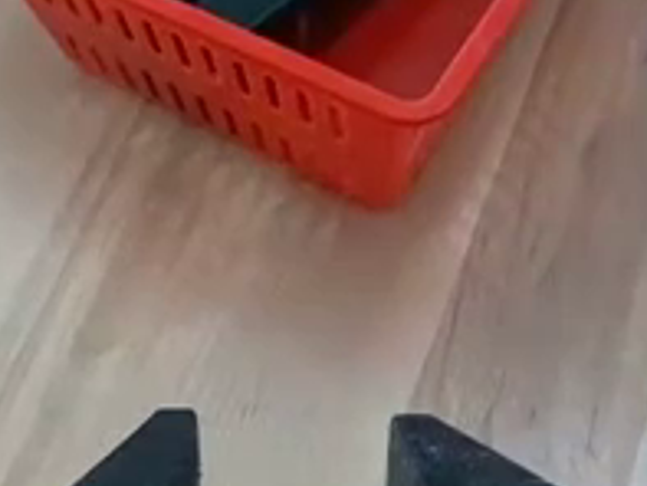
<question>how far apart point (645, 274) and point (605, 18)
Options: 110 mm | 71 mm</question>
<answer>71 mm</answer>
<question>How far away does point (310, 21) sit from the point where this was shot?
Options: 263 mm | 521 mm</question>
<answer>263 mm</answer>
<question>Report the depth value at point (31, 31).
Options: 124 mm | 270 mm | 589 mm</question>
<answer>270 mm</answer>
<question>the camera and point (369, 129) less than 400 mm apart?
Options: No | Yes</question>
<answer>Yes</answer>
